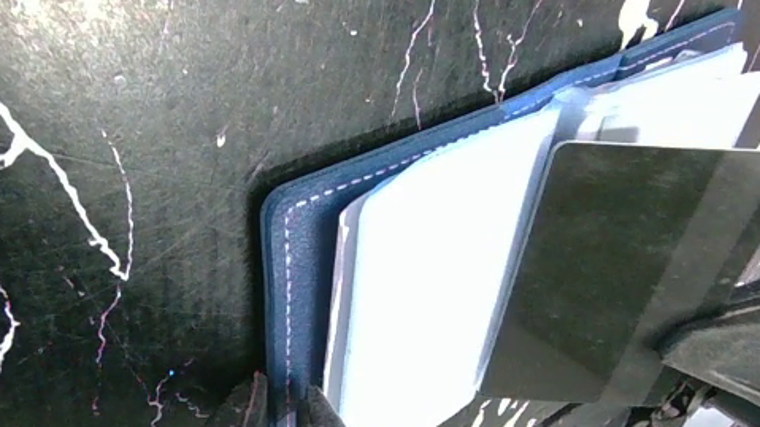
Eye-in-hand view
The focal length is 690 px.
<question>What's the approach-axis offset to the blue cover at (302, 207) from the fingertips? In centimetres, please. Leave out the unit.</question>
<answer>0.8</answer>
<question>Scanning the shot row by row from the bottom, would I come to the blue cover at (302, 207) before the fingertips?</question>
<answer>no</answer>
